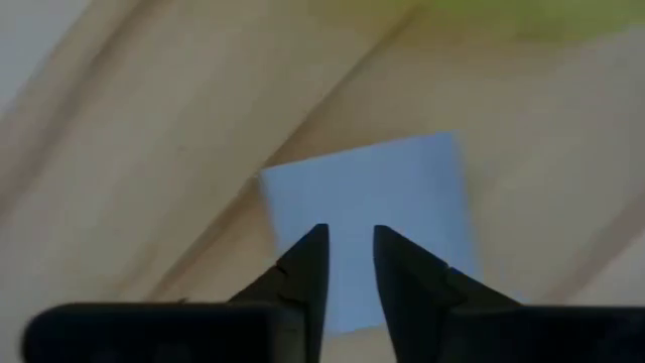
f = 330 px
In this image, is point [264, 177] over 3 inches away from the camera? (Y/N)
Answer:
Y
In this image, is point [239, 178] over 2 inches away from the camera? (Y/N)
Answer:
Y
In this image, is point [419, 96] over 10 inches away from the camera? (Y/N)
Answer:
N
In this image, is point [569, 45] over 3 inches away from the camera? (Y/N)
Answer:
Y
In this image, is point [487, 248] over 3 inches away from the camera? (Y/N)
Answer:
Y
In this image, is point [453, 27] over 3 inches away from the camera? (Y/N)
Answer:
Y
